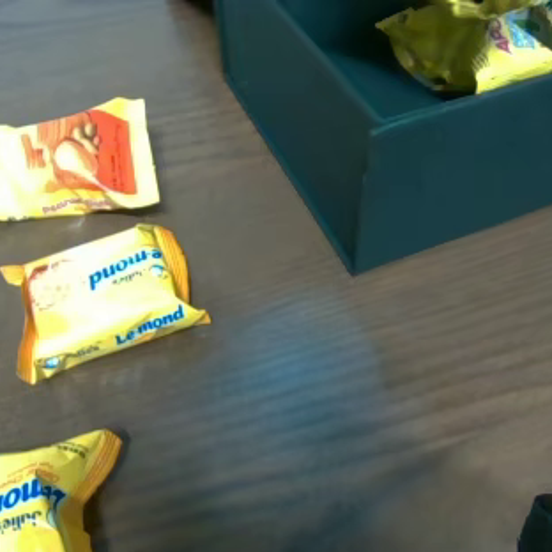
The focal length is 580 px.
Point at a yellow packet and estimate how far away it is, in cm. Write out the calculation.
Location: (103, 291)
Edge pixels: (25, 322), (187, 266)
Apparent size = √((187 − 25)² + (322 − 266)²) = 171 px
Real size ≈ 7.2 cm
Depth = focal length × real size ÷ apparent size = 580 × 7.2 ÷ 171 = 24.4 cm
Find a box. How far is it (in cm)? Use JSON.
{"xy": [414, 167], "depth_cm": 21.9}
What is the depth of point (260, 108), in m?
0.31
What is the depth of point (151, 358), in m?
0.24
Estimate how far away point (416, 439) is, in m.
0.21
